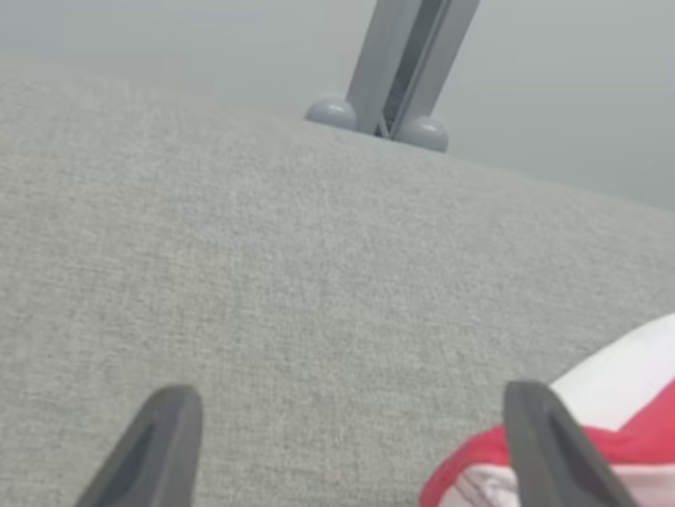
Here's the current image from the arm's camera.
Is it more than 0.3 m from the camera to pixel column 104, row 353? no
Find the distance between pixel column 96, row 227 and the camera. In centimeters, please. 22.3 cm
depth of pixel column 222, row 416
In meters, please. 0.178 m
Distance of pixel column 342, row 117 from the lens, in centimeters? 62.7 cm
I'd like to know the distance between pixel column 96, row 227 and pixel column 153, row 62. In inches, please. 15.6 in
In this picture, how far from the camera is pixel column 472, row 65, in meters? 0.606 m
